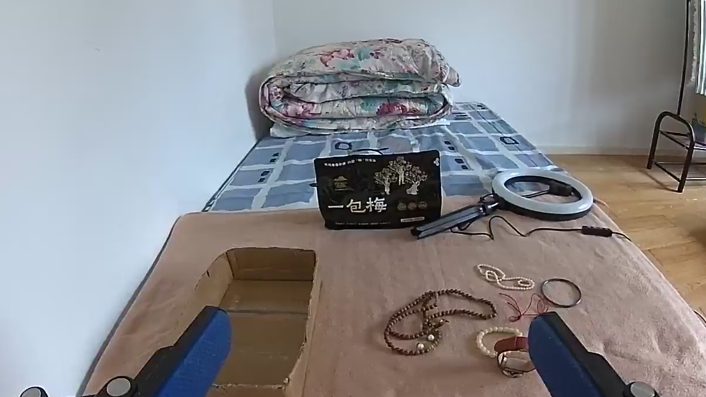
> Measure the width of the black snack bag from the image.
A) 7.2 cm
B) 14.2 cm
B)
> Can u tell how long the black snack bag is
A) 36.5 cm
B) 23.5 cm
B)
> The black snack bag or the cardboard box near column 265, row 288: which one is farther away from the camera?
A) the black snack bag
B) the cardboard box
A)
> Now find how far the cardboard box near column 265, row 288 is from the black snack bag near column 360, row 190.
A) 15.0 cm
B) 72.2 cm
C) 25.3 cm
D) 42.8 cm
C)
